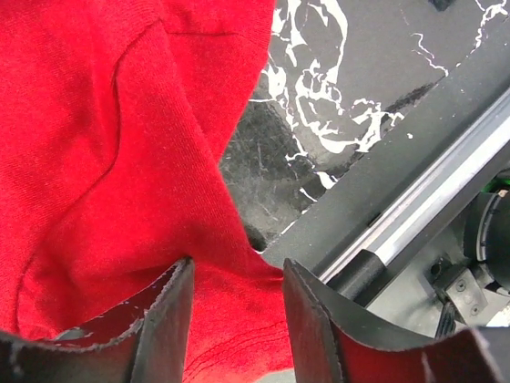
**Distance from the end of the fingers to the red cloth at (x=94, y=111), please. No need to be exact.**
About 82 mm from the red cloth at (x=94, y=111).

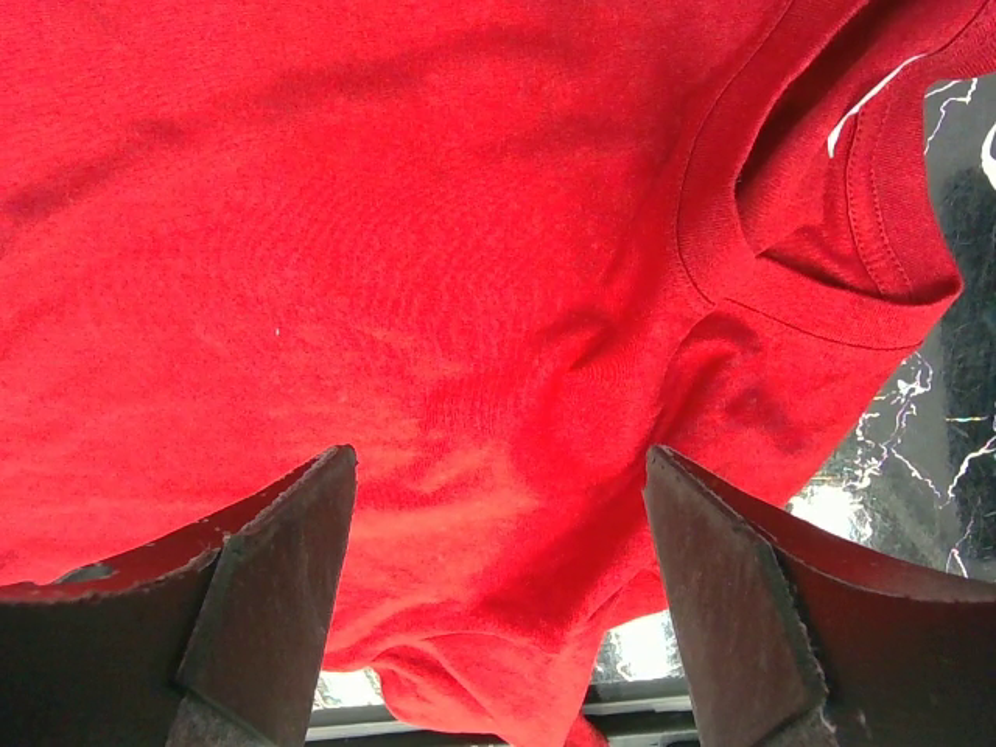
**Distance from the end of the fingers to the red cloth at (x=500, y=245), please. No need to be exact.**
About 99 mm from the red cloth at (x=500, y=245).

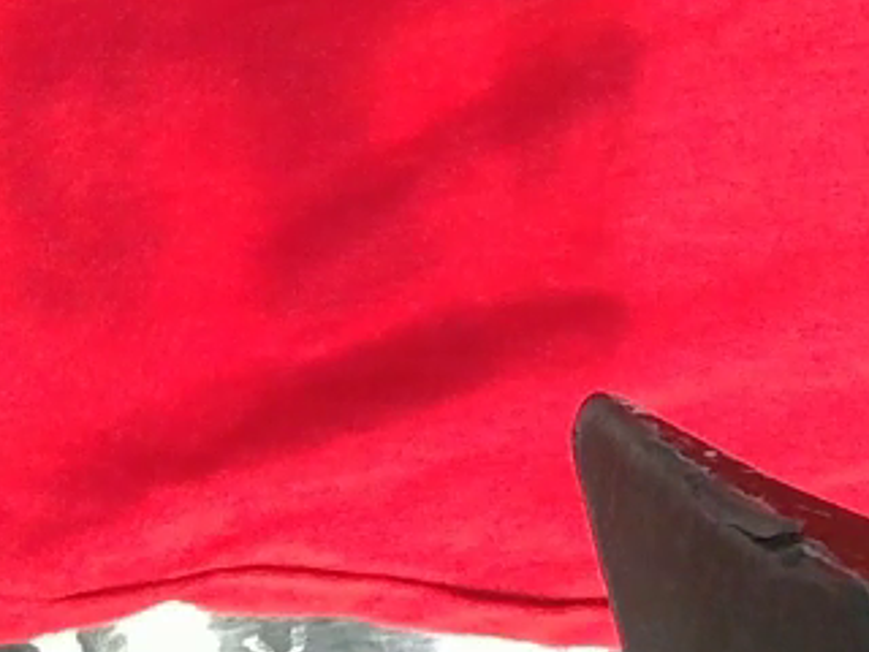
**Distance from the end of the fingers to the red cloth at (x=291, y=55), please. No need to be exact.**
About 53 mm from the red cloth at (x=291, y=55).

